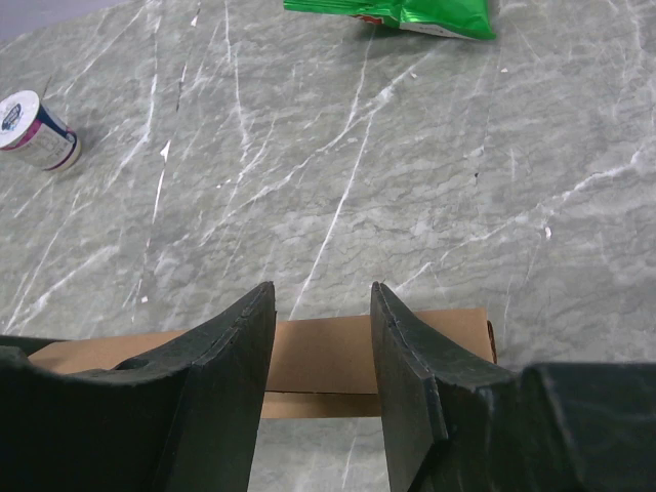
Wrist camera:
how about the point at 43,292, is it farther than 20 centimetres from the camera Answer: yes
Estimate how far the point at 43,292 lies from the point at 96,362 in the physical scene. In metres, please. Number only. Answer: 0.278
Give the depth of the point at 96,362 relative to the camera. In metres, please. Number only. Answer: 0.179
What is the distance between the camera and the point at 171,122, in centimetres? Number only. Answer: 43.5
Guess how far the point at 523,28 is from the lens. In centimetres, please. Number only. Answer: 35.2
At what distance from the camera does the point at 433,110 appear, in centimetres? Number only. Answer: 34.5
